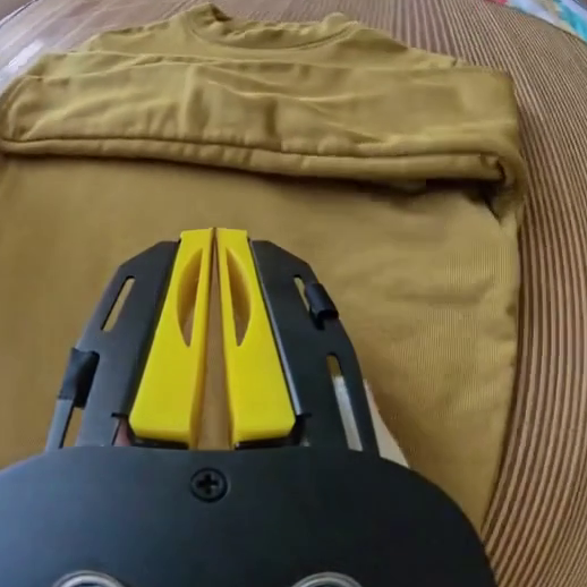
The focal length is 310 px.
1. What's the distance between point (x=303, y=332) and point (x=60, y=177), in inches? Number only.
9.2
2. Point (x=273, y=312) is how far from point (x=94, y=94), in inches? Number only.
11.1
3. Has point (x=94, y=94) got more than 5 inches of space between it and the camera?
Yes
4. Of point (x=303, y=332) and point (x=215, y=171), which sits deeper in the scene?
point (x=215, y=171)
